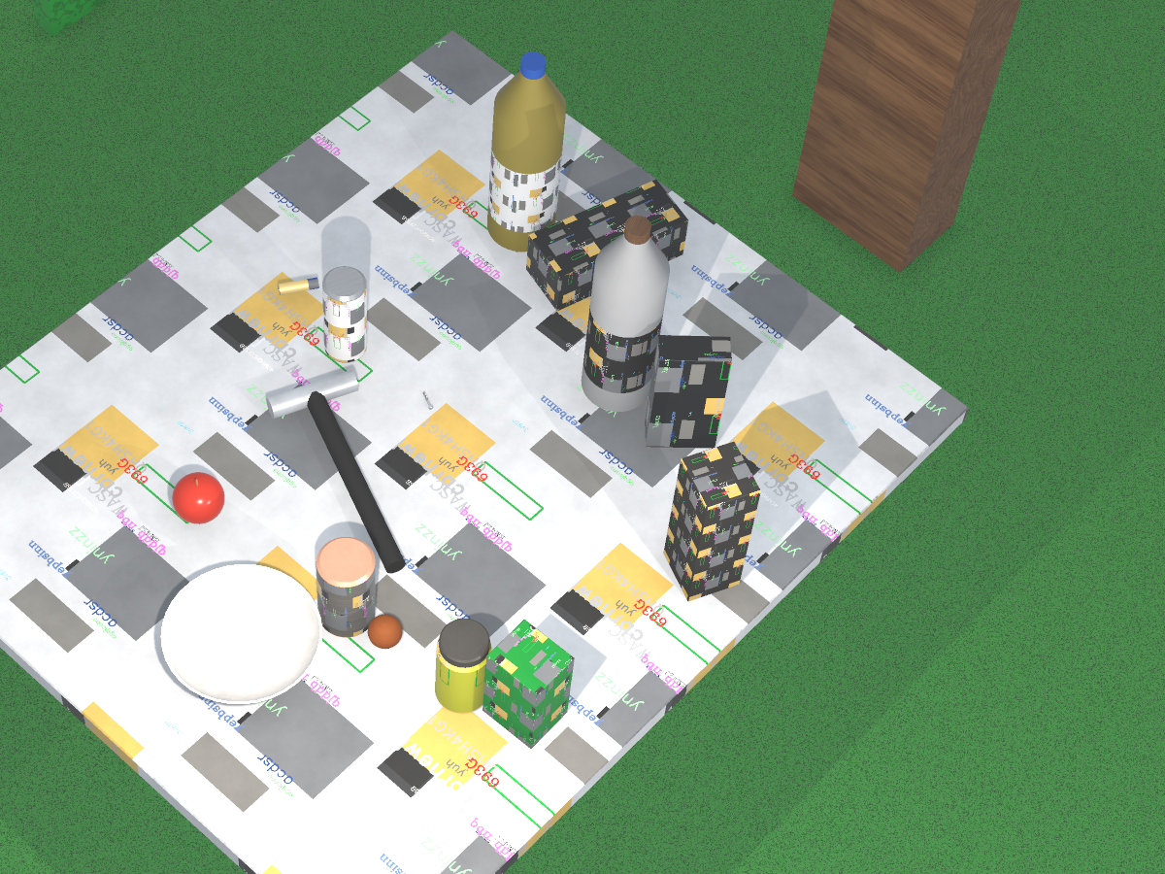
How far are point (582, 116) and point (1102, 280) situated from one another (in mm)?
980

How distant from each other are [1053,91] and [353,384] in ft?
6.827

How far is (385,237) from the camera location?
10.575 ft

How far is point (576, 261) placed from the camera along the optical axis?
10.272ft

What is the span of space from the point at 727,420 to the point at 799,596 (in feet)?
3.276

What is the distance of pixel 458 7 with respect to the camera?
4711 millimetres

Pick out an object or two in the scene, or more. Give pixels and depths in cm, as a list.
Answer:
- jar (461, 665): 275.6 cm

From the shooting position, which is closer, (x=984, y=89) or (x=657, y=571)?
(x=657, y=571)

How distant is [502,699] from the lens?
9.170 ft

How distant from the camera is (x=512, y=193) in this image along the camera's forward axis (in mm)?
3133

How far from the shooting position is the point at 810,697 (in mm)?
3943

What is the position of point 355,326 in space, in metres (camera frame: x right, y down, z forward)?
(-0.275, -0.134, 3.049)

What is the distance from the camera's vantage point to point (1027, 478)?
420.3 cm

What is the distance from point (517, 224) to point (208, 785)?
0.835 metres

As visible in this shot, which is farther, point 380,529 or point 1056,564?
point 1056,564

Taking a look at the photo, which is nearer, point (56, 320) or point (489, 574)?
point (489, 574)

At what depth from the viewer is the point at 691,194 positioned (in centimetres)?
449.6

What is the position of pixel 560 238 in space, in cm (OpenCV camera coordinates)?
(-2.7, -24.9, 315.0)
